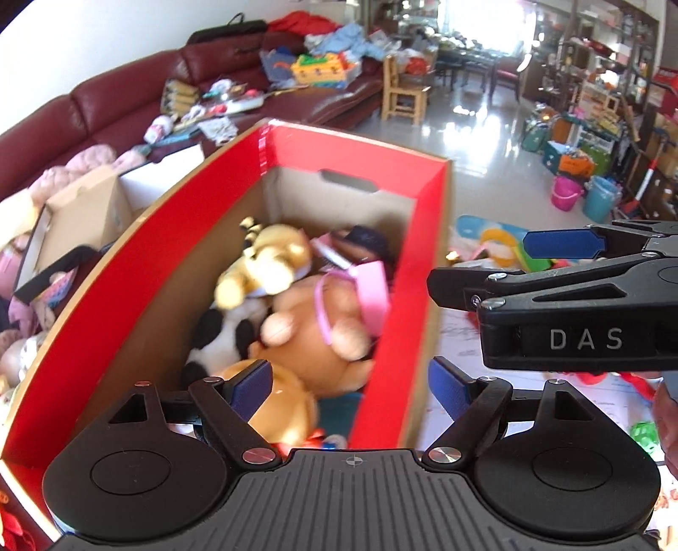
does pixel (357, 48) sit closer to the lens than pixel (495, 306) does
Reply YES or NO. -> NO
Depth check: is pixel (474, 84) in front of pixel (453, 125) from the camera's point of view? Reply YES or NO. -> NO
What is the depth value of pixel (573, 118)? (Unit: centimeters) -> 200 centimeters
